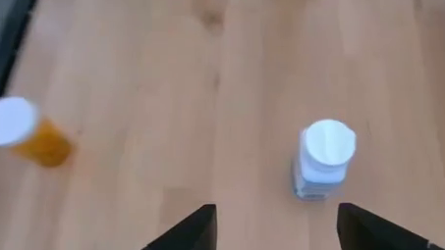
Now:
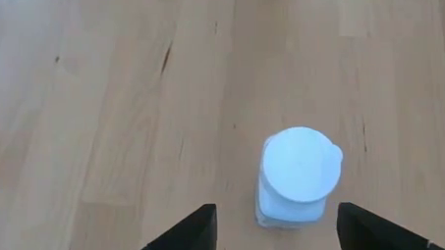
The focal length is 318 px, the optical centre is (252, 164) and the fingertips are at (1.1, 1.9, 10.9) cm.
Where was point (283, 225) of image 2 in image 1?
[317, 192]
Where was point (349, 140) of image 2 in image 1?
[357, 130]
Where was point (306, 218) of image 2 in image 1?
[335, 181]
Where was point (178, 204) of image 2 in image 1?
[236, 186]
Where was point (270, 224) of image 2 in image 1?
[307, 192]
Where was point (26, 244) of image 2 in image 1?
[128, 223]
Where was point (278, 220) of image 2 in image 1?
[314, 187]
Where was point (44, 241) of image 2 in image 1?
[141, 220]
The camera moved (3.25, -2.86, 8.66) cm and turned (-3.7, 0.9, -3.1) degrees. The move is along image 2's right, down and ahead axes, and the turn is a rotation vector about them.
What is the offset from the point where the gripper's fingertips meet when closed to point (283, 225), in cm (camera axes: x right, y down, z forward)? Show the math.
In image 1: (317, 192)
Lens distortion: small
With the camera's turn undone = (317, 192) rotated by (3.7, -0.9, 3.1) degrees = (311, 175)
Shift in y = 175 - 225 = -50 px
Pixels from centre = 175 - 164 = 11 px
Depth = (focal length × move down - pixels from centre × move ahead) / shift = (318 × (-2.86) - 11 × 8.66) / (-50) = (-909.48 - 95.26) / (-50) = -1004.74 / (-50) = 20.1 cm
Right of the camera = (x - centre x) × depth / focal length = (283 - 252) × 20.1 / 318 = 2.0 cm
Down from the camera = (y - centre y) × depth / focal length = (225 - 164) × 20.1 / 318 = 3.9 cm
Offset = (right, down, depth) - fingertips = (2.0, 3.9, 20.1) - (1.1, 1.9, 10.9) = (0.9, 2.0, 9.2) cm
Between the fingers? no
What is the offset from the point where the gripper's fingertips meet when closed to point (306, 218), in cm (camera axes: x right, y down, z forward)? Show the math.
In image 1: (335, 181)
Lens distortion: small
With the camera's turn undone = (335, 181) rotated by (3.7, -0.9, 3.1) degrees = (329, 165)
Shift in y = 165 - 218 = -53 px
Pixels from centre = 165 - 164 = 1 px
Depth = (focal length × move down - pixels from centre × move ahead) / shift = (318 × (-2.86) - 1 × 8.66) / (-53) = (-909.48 - 8.66) / (-53) = -918.14 / (-53) = 17.3 cm
Right of the camera = (x - centre x) × depth / focal length = (306 - 252) × 17.3 / 318 = 2.9 cm
Down from the camera = (y - centre y) × depth / focal length = (218 - 164) × 17.3 / 318 = 2.9 cm
Offset = (right, down, depth) - fingertips = (2.9, 2.9, 17.3) - (1.1, 1.9, 10.9) = (1.8, 1.0, 6.4) cm
Between the fingers? no
